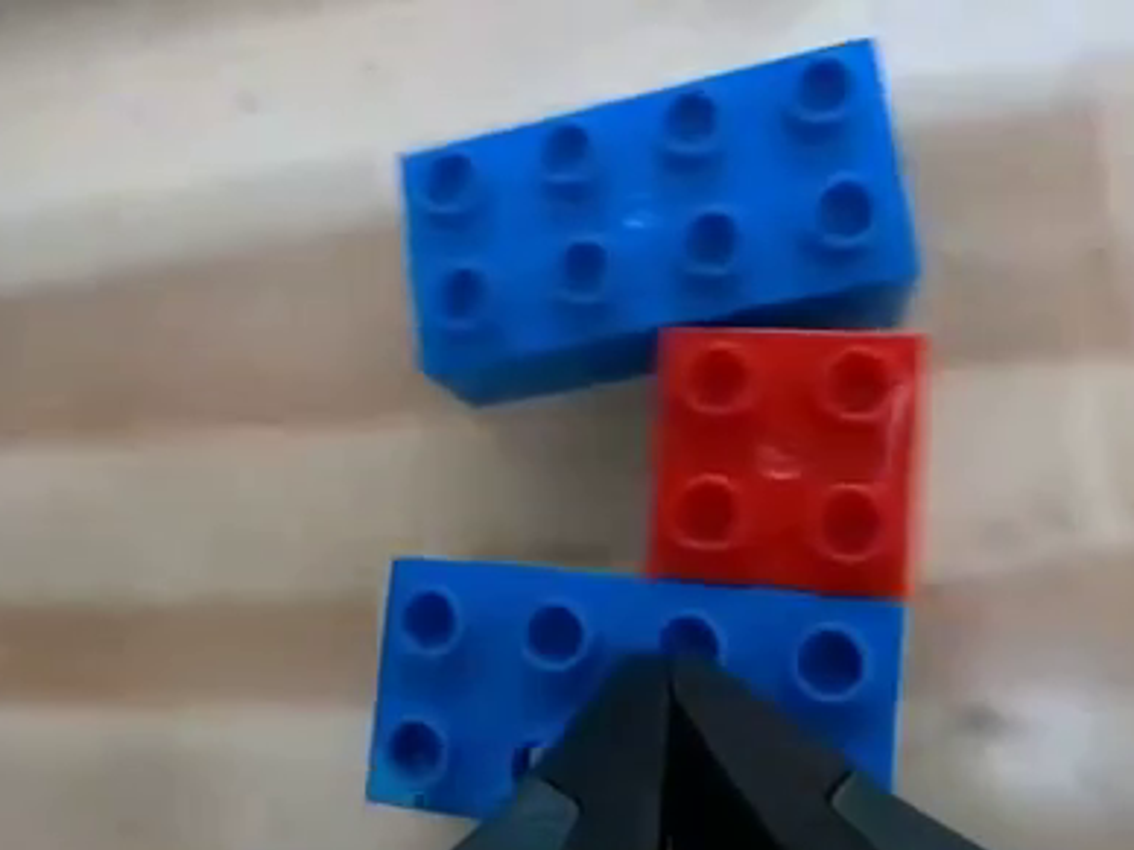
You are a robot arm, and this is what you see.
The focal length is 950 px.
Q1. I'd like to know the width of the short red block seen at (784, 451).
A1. 1.3 in.

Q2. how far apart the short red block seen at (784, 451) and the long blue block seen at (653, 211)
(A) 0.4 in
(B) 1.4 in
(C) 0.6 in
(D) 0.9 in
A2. B

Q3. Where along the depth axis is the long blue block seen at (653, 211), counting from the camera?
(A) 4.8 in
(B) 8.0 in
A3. A

